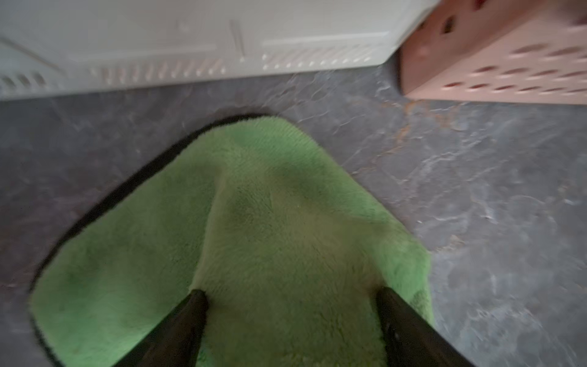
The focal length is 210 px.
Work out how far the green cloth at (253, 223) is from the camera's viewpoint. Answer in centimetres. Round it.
9 cm
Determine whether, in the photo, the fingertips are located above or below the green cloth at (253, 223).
below
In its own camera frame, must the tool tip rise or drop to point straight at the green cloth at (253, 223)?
up
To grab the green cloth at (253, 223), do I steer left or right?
left
